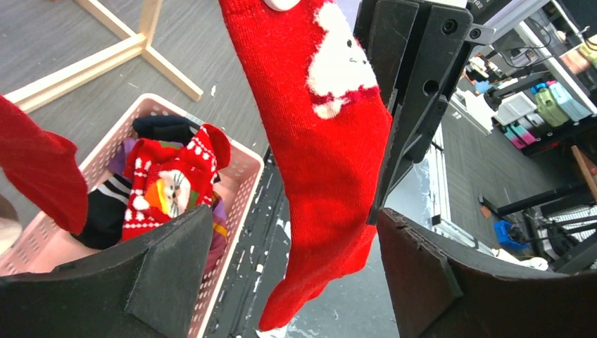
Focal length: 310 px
<question>Checking: how far is the point at (569,84) from my camera right now? (in centimeters)</question>
<answer>84.1</answer>
<question>Checking: how far is the point at (557,147) from my camera right now? (in centimeters)</question>
<answer>455.5</answer>
<question>Checking: how far is the point at (362,15) from my camera right now? (in centimeters)</question>
<answer>17.7</answer>
<question>Checking: how far is the point at (528,122) from my camera right now? (in centimeters)</question>
<answer>436.3</answer>
